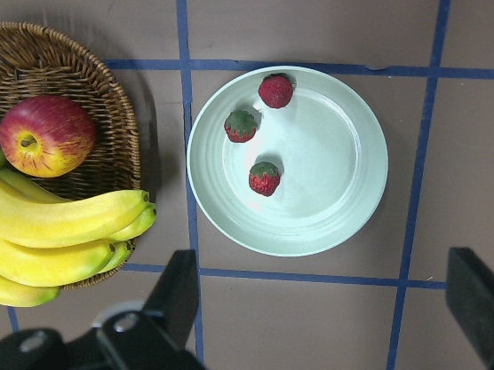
The gap from the gripper tips to the plate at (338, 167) is around 27 centimeters.
